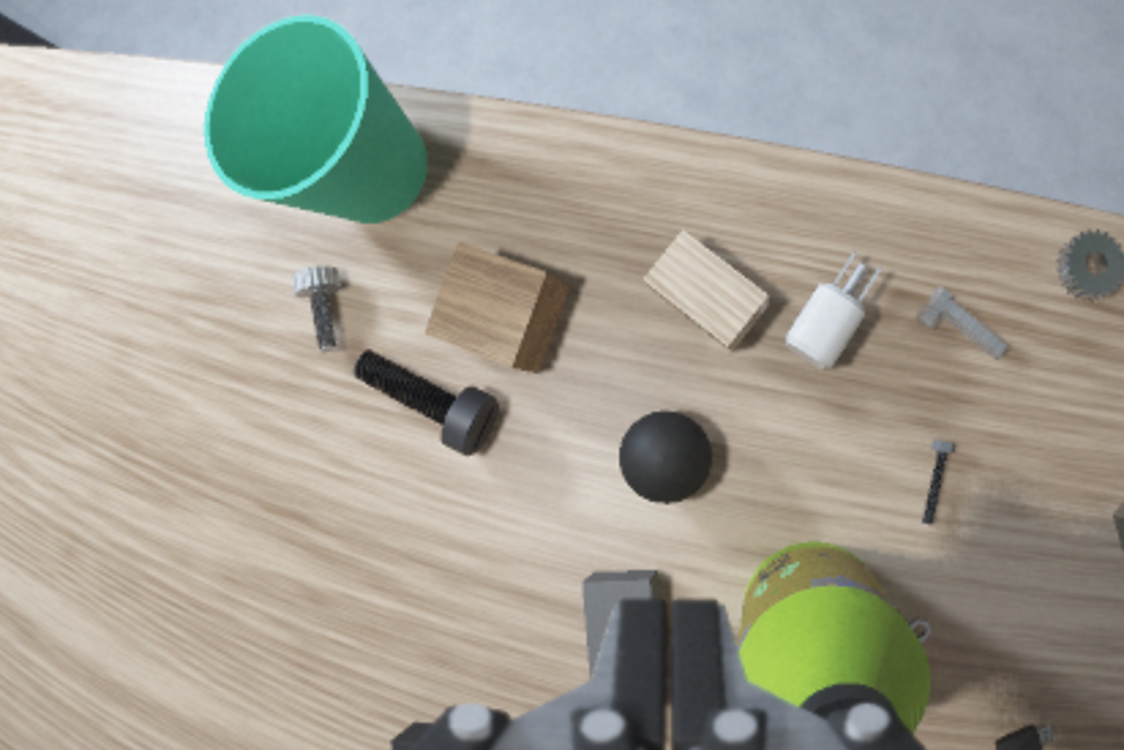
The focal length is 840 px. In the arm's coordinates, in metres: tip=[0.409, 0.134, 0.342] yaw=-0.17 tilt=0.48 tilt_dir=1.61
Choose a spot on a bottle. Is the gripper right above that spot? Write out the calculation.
Bottle: at (830, 636)
Going straight down, the gripper lands at: (732, 491)
Error right in the picture ~ 0.034 m
Error up in the picture ~ -0.032 m
Picture right, in the arm's axes = (cos(yaw), sin(yaw)) = (cos(-0.17), sin(-0.17)) = (0.986, -0.169)
Picture up, in the arm's axes = (-sin(yaw), cos(yaw)) = (0.169, 0.986)
Move = error right * picture right + error up * picture up = 0.034 * (0.986, -0.169) + (-0.032) * (0.169, 0.986) = (0.028, -0.037) m
New position = tip + move = (0.409, 0.134) + (0.028, -0.037) = (0.437, 0.097) m
Length of the move = sqrt(0.028**2 + (-0.037)**2) = 0.046 m
Lined up (within 0.02 m)? 0.046 >= 0.02, so no
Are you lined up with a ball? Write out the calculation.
Ball: at (664, 456)
Going straight down, the gripper lands at: (732, 491)
Error right in the picture ~ -0.025 m
Error up in the picture ~ 0.017 m
Picture right, in the arm's axes = (cos(yaw), sin(yaw)) = (cos(-0.17), sin(-0.17)) = (0.986, -0.169)
Picture up, in the arm's axes = (-sin(yaw), cos(yaw)) = (0.169, 0.986)
Move = error right * picture right + error up * picture up = -0.025 * (0.986, -0.169) + 0.017 * (0.169, 0.986) = (-0.022, 0.021) m
New position = tip + move = (0.409, 0.134) + (-0.022, 0.021) = (0.387, 0.155) m
Length of the move = sqrt((-0.022)**2 + 0.021**2) = 0.030 m
Lined up (within 0.02 m)? 0.030 >= 0.02, so no
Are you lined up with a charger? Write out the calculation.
Charger: at (830, 320)
Going straight down, the gripper lands at: (732, 491)
Error right in the picture ~ 0.042 m
Error up in the picture ~ 0.072 m
Picture right, in the arm's axes = (cos(yaw), sin(yaw)) = (cos(-0.17), sin(-0.17)) = (0.986, -0.169)
Picture up, in the arm's axes = (-sin(yaw), cos(yaw)) = (0.169, 0.986)
Move = error right * picture right + error up * picture up = 0.042 * (0.986, -0.169) + 0.072 * (0.169, 0.986) = (0.054, 0.064) m
New position = tip + move = (0.409, 0.134) + (0.054, 0.064) = (0.463, 0.198) m
Length of the move = sqrt(0.054**2 + 0.064**2) = 0.084 m
Lined up (within 0.02 m)? 0.084 >= 0.02, so no
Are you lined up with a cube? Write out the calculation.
Cube: at (497, 309)
Going straight down, the gripper lands at: (732, 491)
Error right in the picture ~ -0.095 m
Error up in the picture ~ 0.077 m
Picture right, in the arm's axes = (cos(yaw), sin(yaw)) = (cos(-0.17), sin(-0.17)) = (0.986, -0.169)
Picture up, in the arm's axes = (-sin(yaw), cos(yaw)) = (0.169, 0.986)
Move = error right * picture right + error up * picture up = -0.095 * (0.986, -0.169) + 0.077 * (0.169, 0.986) = (-0.081, 0.092) m
New position = tip + move = (0.409, 0.134) + (-0.081, 0.092) = (0.328, 0.226) m
Length of the move = sqrt((-0.081)**2 + 0.092**2) = 0.123 m
Lined up (within 0.02 m)? 0.123 >= 0.02, so no
